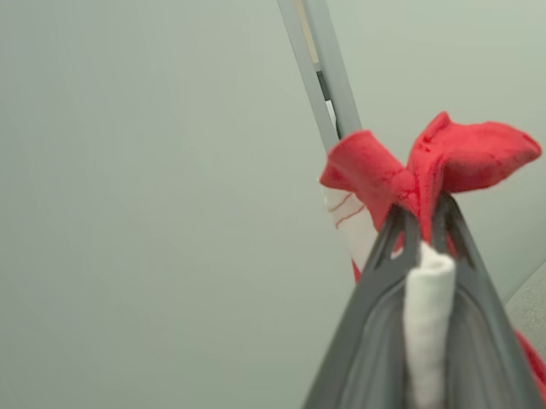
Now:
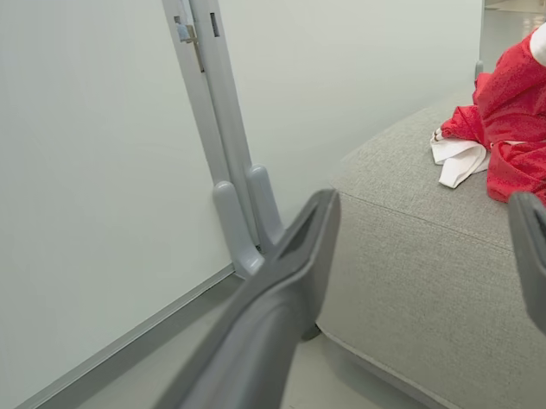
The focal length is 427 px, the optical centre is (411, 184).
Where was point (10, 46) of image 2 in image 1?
[241, 262]
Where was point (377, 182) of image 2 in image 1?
[542, 342]
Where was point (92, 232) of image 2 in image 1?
[299, 399]
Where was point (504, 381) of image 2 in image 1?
out of view
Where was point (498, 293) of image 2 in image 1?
out of view
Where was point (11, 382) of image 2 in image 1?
out of view
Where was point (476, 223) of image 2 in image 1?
out of view
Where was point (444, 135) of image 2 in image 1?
out of view
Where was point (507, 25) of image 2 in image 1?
out of view
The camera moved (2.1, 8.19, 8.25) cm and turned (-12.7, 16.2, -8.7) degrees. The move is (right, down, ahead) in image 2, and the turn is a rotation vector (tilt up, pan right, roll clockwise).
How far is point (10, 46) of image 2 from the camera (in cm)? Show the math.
Match in image 1: (241, 262)
Lens distortion: too large to triangulate
Depth by eye ≈ 41.7 cm
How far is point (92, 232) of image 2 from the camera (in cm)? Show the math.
Match in image 1: (299, 399)
Lens distortion: too large to triangulate
Depth by eye ≈ 53.2 cm
